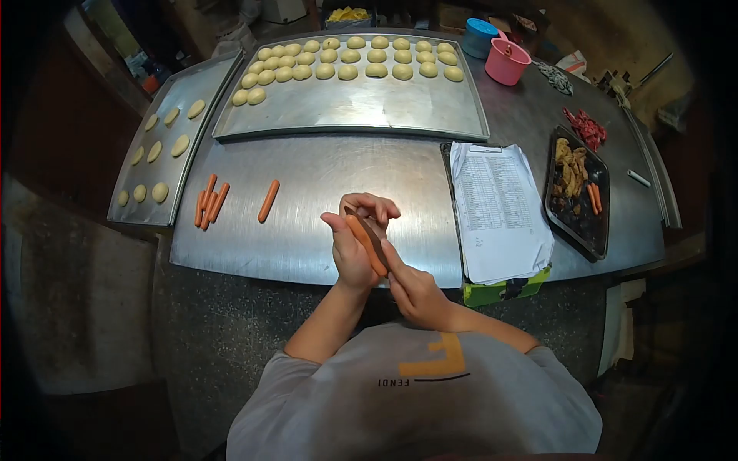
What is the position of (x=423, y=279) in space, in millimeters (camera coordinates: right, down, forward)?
(75, 68, 278)

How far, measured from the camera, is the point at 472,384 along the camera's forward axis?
0.176m

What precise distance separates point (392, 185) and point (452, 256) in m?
0.183

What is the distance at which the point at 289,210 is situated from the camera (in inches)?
18.31

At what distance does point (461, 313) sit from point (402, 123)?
16.63 inches

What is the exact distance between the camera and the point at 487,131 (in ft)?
1.570

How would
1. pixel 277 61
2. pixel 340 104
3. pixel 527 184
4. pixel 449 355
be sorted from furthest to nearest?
pixel 277 61, pixel 340 104, pixel 527 184, pixel 449 355

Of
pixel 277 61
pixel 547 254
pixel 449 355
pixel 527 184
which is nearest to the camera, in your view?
pixel 449 355

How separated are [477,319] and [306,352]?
257 mm

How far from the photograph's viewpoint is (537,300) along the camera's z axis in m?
1.186

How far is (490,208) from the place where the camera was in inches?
17.11

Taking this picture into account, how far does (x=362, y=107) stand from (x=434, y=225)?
33.1cm

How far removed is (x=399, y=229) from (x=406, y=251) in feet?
0.146

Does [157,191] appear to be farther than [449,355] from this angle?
Yes

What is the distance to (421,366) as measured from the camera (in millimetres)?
214

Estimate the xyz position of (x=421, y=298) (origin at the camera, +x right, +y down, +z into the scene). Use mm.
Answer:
(70, 87, 266)

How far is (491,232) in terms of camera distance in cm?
42.1

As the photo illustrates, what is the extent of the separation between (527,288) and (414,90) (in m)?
0.553

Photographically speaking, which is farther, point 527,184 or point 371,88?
point 371,88

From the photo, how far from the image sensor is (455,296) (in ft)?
1.323

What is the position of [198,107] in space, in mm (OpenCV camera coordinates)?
(-541, -385, 569)

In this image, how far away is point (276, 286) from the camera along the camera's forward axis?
4.394ft
